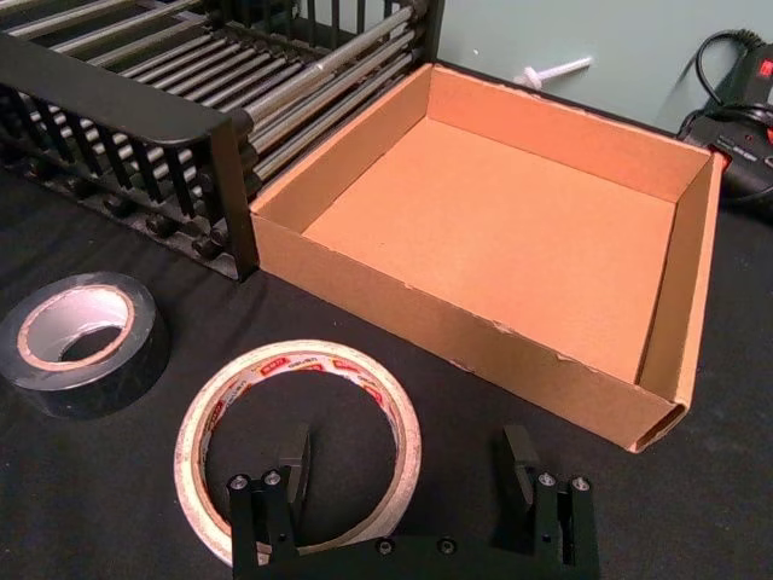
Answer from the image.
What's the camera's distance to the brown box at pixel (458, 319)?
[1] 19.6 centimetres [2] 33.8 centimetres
[1]

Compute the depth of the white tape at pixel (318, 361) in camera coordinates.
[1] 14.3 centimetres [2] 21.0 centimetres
[2]

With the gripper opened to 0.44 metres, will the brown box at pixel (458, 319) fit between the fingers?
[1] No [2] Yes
[2]

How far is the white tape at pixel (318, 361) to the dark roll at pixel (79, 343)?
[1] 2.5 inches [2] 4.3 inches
[2]

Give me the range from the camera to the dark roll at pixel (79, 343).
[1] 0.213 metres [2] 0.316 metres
[1]

